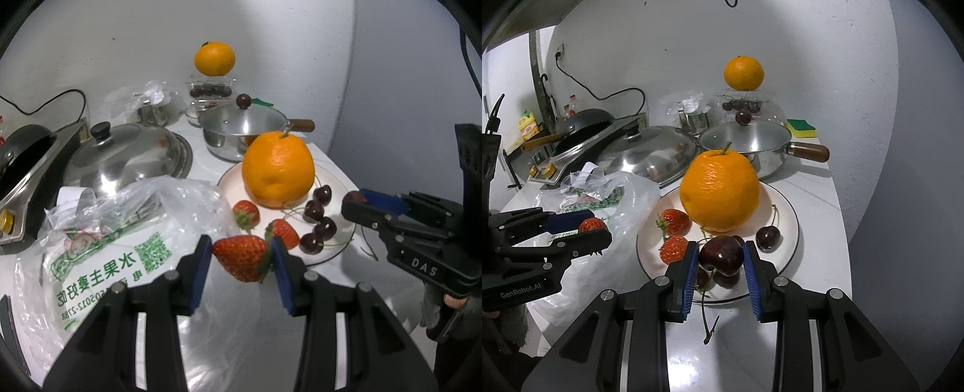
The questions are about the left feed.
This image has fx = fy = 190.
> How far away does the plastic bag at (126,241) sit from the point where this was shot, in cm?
About 20 cm
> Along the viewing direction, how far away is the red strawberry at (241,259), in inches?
About 4 in
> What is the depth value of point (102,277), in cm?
About 16 cm
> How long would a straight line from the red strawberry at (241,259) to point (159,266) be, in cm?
About 13 cm
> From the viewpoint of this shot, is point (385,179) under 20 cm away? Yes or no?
No
